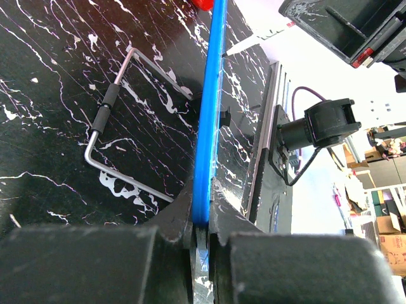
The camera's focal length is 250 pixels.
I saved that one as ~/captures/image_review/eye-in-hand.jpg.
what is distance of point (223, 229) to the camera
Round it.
8 centimetres.
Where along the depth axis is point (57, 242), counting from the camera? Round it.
3 centimetres.
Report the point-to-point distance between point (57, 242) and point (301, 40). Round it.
79 centimetres.
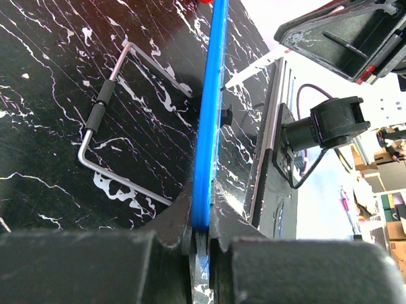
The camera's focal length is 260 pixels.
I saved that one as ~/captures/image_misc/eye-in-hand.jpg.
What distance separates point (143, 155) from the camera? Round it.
27 centimetres.
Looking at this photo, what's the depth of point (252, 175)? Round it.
43 centimetres.
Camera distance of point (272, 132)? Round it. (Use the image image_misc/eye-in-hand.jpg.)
52 centimetres.
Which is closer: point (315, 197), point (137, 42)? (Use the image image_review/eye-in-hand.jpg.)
Point (137, 42).
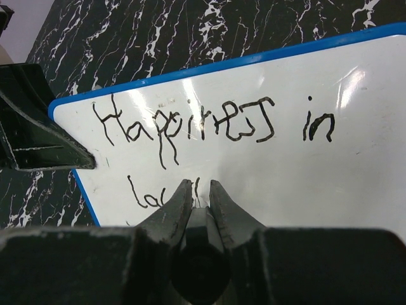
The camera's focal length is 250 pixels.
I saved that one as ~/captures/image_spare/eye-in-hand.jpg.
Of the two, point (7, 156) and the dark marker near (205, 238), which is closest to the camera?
The dark marker near (205, 238).
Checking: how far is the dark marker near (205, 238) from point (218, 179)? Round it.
13 centimetres.
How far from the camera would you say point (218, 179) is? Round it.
20 centimetres.
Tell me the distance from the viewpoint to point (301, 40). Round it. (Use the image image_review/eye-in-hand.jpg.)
68 centimetres.
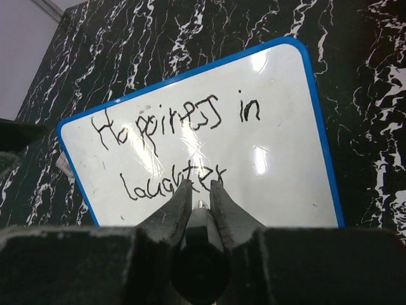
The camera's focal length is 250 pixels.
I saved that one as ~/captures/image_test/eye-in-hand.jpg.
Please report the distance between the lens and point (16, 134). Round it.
33 centimetres.
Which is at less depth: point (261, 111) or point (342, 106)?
Point (261, 111).
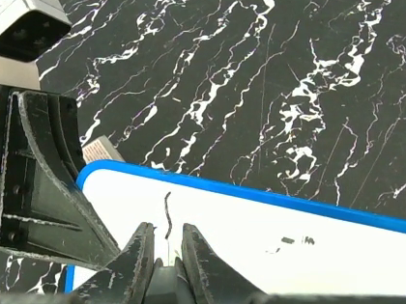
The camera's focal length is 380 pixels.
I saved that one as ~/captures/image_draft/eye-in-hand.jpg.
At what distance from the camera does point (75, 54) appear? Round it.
56 centimetres.
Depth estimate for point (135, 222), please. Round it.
22 centimetres.
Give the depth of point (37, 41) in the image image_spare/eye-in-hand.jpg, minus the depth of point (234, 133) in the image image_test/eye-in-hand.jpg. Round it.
38 centimetres.
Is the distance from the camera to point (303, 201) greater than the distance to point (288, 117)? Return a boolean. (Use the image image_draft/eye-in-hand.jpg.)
False
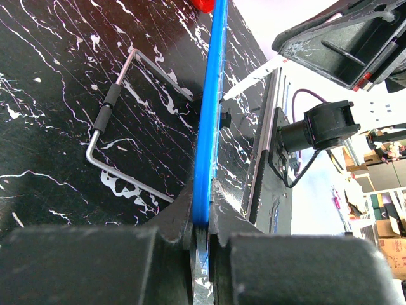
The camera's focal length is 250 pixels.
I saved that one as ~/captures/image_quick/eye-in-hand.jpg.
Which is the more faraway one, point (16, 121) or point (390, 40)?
Point (390, 40).
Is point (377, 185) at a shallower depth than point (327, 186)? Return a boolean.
False
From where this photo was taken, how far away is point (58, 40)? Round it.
22 centimetres.
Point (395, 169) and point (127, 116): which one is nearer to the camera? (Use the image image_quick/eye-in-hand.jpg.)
Point (127, 116).
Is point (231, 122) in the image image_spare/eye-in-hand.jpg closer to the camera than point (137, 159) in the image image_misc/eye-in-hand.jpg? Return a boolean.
True
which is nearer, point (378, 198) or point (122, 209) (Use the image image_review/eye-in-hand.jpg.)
Point (122, 209).
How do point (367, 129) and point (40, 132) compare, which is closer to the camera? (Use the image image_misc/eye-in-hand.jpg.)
Point (40, 132).
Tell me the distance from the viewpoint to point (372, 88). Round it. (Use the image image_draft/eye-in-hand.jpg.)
42 centimetres.
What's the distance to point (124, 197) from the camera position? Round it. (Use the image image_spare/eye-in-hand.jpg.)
25 centimetres.
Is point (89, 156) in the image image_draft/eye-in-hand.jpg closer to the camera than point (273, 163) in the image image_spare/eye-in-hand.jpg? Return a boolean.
False
